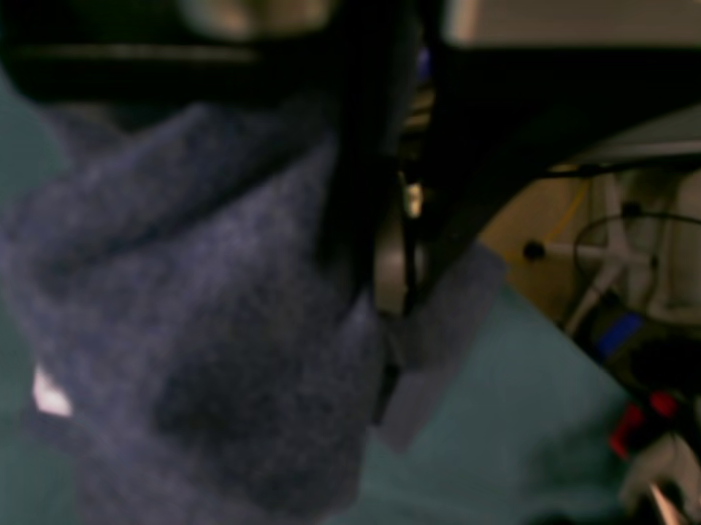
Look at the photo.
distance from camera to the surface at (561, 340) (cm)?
35.7
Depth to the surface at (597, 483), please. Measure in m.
0.433
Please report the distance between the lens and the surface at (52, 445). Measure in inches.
7.3
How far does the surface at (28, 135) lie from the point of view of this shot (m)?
0.167
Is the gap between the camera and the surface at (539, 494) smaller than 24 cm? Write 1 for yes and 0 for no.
0
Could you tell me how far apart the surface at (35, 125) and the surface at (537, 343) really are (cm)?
36.4
